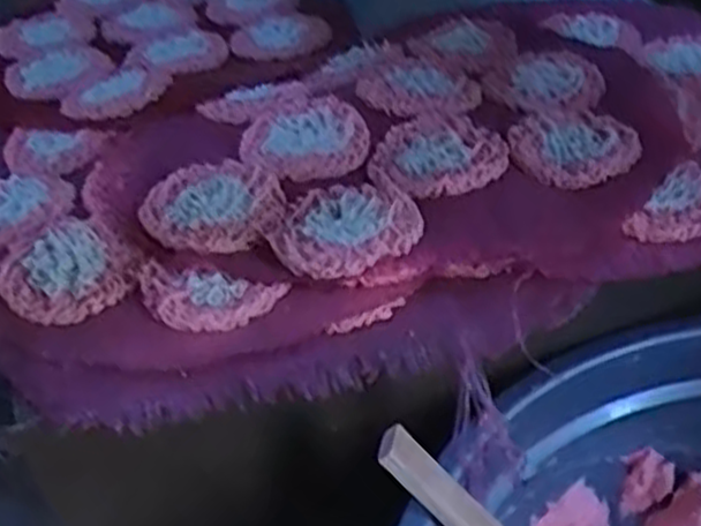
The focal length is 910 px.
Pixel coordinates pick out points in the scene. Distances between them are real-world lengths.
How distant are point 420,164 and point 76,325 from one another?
20.8 centimetres

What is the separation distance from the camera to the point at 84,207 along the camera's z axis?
52.8cm

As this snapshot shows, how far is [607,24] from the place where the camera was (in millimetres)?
665

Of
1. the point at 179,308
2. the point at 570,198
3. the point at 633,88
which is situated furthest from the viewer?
the point at 633,88

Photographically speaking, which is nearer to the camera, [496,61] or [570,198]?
[570,198]

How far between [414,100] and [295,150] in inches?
3.27

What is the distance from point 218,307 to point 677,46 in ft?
1.253

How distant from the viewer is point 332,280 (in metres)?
0.455

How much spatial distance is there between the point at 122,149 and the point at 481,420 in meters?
0.283

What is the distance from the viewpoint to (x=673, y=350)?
1.708 feet

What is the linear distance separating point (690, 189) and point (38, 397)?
14.06 inches

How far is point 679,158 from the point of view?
0.520m

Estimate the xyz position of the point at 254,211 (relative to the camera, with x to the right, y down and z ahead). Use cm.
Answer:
(-5.3, -2.8, 49.9)

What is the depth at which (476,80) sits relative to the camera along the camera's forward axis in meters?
0.599

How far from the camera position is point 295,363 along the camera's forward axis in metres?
0.429

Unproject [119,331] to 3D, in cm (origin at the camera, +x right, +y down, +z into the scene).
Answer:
(-11.9, 3.5, 46.7)

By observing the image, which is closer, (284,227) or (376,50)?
(284,227)

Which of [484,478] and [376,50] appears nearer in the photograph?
[484,478]

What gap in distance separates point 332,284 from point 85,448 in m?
0.142

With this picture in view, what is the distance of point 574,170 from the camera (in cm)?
51.3

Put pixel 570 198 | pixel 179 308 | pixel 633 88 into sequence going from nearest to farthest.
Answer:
pixel 179 308 → pixel 570 198 → pixel 633 88

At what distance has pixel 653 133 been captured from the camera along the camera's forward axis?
538 mm

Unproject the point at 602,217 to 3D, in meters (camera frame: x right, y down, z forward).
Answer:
(0.136, -0.025, 0.488)
